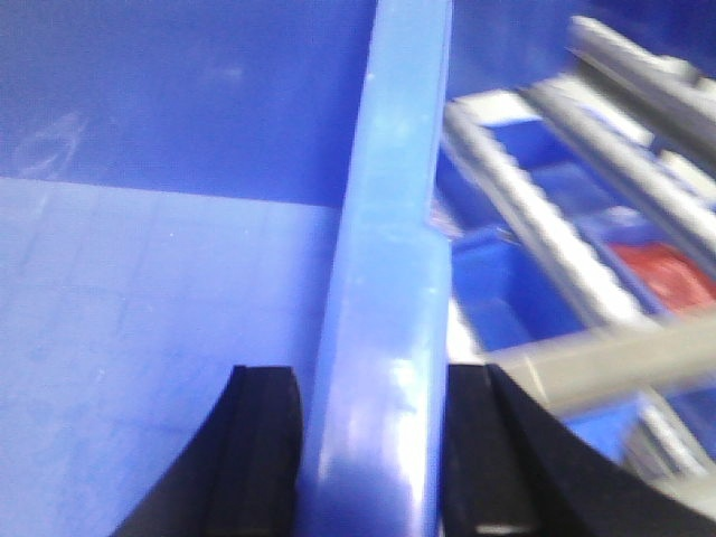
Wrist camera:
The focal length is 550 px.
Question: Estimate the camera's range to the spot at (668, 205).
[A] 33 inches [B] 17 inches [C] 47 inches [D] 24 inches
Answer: [D] 24 inches

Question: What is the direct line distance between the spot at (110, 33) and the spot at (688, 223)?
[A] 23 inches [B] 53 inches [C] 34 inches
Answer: [A] 23 inches

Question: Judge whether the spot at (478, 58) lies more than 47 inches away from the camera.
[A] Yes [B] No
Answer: [B] No

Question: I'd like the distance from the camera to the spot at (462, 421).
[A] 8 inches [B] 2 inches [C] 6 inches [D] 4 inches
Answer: [D] 4 inches

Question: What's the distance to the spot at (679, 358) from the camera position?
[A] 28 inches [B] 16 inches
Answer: [B] 16 inches

